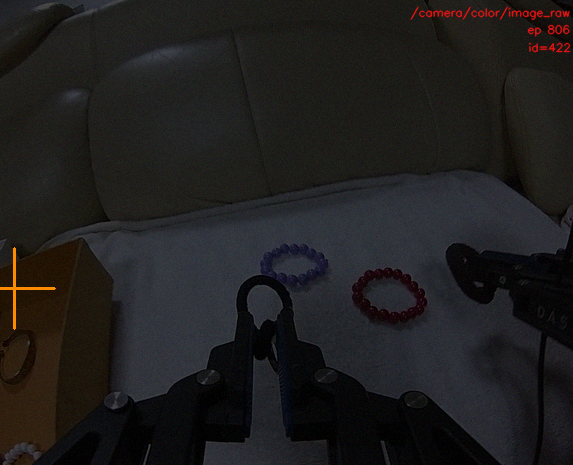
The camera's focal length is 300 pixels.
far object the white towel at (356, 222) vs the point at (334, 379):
the white towel at (356, 222)
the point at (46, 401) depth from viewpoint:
153 mm
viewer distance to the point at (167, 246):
309 mm
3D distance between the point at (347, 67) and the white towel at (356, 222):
224 mm
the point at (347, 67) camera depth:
359 mm
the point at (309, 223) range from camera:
322 mm
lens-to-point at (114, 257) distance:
301 mm
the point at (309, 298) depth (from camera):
237 mm
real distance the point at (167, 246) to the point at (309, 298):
172 mm
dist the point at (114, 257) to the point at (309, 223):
229 mm
